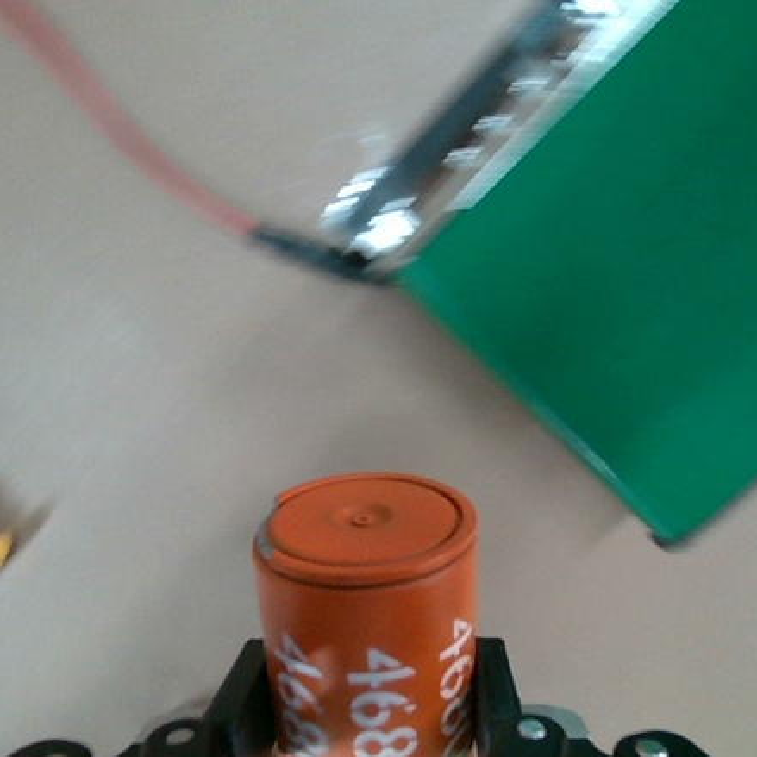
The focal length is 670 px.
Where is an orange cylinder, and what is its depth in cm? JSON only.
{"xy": [364, 556], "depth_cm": 12.2}
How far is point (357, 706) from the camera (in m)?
0.125
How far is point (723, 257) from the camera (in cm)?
22.0
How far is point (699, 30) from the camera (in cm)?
19.7
